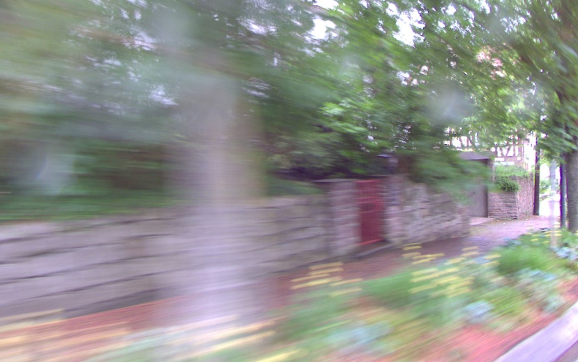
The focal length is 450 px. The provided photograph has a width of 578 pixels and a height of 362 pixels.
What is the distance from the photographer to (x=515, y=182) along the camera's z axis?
19668mm

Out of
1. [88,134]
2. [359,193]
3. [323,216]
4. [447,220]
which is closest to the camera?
[88,134]

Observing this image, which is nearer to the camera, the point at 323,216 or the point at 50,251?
the point at 50,251

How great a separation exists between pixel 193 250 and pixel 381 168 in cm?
744

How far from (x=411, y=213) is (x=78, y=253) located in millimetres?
7970

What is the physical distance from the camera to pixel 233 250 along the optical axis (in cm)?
660

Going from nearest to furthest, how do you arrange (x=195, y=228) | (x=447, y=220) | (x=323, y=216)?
(x=195, y=228), (x=323, y=216), (x=447, y=220)

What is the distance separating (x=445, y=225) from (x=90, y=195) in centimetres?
985

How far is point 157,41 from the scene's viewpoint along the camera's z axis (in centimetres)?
159

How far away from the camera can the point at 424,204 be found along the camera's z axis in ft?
37.2

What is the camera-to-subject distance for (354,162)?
36.2 feet

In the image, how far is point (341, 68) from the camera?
107 inches

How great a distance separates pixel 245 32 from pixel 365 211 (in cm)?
939

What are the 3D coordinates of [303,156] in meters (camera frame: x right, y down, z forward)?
(0.37, -0.61, 11.49)

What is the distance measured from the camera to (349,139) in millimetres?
10999

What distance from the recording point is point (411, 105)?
11.5 meters

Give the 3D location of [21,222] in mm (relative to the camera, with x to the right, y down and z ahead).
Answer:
(-2726, 404, 4442)

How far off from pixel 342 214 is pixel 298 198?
114cm

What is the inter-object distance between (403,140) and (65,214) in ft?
24.7

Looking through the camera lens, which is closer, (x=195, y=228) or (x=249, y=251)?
(x=195, y=228)

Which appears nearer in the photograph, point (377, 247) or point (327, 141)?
point (377, 247)

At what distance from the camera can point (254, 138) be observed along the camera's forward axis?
789 centimetres

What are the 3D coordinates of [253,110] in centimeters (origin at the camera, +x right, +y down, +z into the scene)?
(-53, -100, 655)
